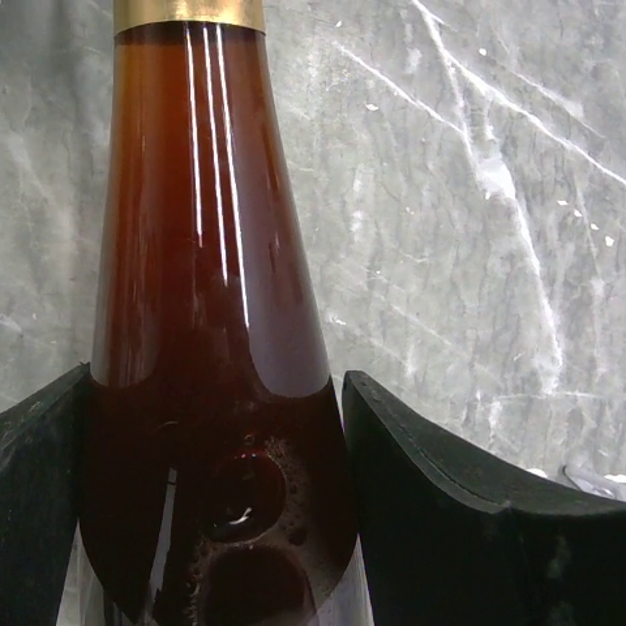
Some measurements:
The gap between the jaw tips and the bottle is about 0.048 m.
